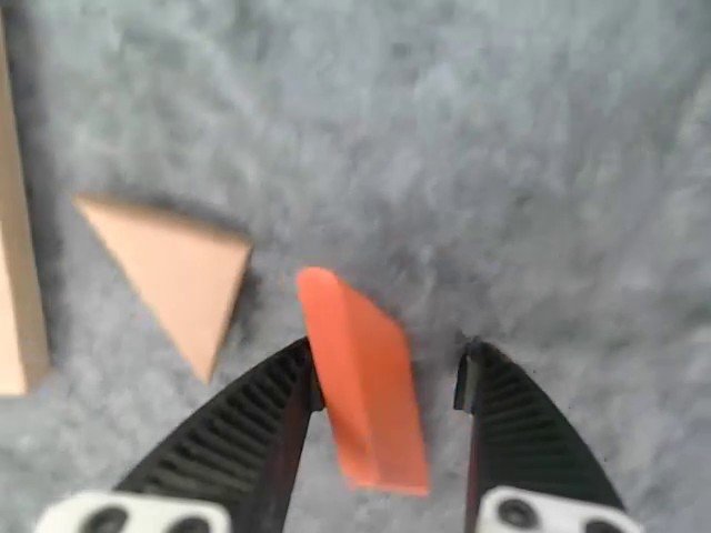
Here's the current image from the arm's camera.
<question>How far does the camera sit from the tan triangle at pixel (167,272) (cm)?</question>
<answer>10.4 cm</answer>
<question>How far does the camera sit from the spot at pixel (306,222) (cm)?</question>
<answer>10.8 cm</answer>
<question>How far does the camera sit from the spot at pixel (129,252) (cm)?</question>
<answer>10.3 cm</answer>
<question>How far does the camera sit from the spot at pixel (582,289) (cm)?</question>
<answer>11.5 cm</answer>
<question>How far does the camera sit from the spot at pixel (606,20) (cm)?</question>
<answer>9.2 cm</answer>
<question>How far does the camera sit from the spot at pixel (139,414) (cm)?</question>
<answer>12.9 cm</answer>
